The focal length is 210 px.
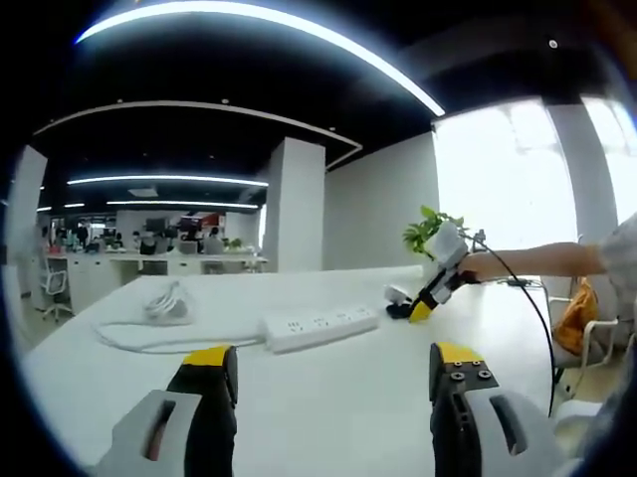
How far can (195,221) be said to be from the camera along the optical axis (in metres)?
4.085

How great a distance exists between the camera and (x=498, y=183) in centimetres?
166.6

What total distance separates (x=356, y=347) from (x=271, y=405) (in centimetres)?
16.6

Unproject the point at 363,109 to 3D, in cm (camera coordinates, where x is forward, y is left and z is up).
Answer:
(233.0, -46.6, 187.9)

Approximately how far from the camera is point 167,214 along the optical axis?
406.9 cm

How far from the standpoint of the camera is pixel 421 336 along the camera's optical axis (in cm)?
30.9

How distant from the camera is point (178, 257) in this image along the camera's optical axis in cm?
186.9

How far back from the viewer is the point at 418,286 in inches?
30.11

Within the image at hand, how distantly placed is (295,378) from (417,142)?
3134 mm

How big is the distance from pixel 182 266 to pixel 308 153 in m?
2.361

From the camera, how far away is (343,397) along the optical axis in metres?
0.170

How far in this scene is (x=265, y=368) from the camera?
8.49 inches

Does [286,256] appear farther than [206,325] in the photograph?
Yes

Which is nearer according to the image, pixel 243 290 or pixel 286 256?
pixel 243 290

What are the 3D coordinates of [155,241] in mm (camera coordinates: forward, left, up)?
(2137, 2332, 119)

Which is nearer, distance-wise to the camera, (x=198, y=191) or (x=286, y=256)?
(x=286, y=256)

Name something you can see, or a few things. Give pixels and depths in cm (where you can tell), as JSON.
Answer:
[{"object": "white counter", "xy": [328, 417], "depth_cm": 13.9}, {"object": "white plastic power strip", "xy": [318, 325], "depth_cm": 31.0}, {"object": "blown-out window", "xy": [508, 189]}, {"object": "glaring white desk", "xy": [328, 388], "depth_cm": 18.5}]

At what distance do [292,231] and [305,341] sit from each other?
2646mm
